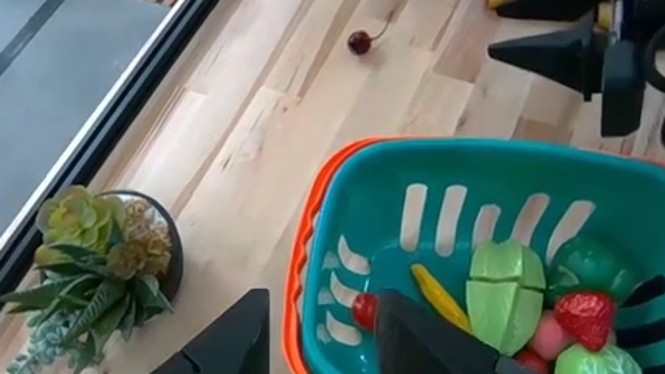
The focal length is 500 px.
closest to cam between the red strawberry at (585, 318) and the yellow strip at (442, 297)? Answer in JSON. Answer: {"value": "red strawberry"}
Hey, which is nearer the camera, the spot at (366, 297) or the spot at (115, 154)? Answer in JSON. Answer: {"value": "spot at (366, 297)"}
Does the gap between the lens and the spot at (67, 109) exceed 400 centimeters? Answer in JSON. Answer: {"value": false}
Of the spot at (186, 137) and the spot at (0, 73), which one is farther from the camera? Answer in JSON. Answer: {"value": "spot at (0, 73)"}
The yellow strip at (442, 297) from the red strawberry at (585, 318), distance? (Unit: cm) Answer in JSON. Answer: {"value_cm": 9.0}
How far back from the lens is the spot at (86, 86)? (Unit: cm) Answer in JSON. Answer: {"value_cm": 161.6}
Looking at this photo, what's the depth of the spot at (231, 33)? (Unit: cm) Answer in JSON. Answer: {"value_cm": 51.2}
